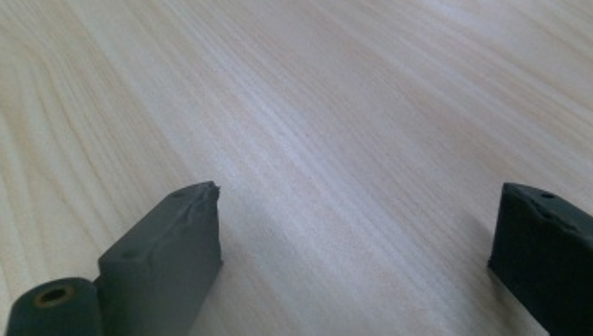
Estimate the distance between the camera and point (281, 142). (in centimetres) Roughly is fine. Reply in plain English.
The camera's distance to point (281, 142) comes out to 13 centimeters.
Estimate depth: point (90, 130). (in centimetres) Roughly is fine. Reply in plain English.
Point (90, 130) appears at a camera distance of 13 centimeters.
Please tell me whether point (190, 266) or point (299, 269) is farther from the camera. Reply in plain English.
Of point (190, 266) and point (299, 269), the one with the larger depth is point (299, 269).
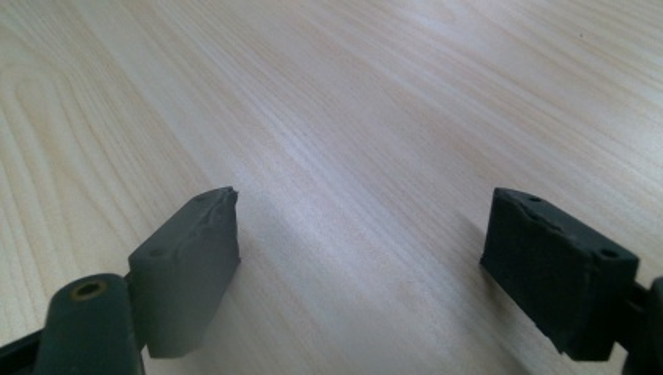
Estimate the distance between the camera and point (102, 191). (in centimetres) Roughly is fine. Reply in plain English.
The camera's distance to point (102, 191) comes out to 12 centimeters.
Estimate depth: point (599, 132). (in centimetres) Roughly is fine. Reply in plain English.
Point (599, 132) appears at a camera distance of 13 centimeters.
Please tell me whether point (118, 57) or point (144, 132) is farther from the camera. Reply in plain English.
Of point (118, 57) and point (144, 132), the one with the larger depth is point (118, 57).
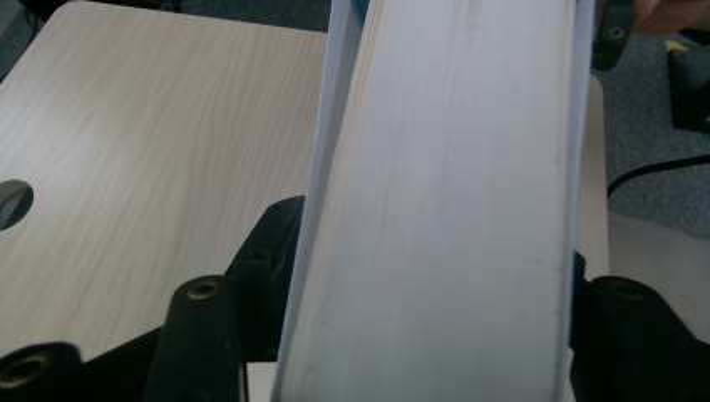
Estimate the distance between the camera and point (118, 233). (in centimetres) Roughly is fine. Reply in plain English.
The camera's distance to point (118, 233) comes out to 31 centimeters.
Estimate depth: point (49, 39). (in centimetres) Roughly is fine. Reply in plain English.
Point (49, 39) appears at a camera distance of 40 centimeters.
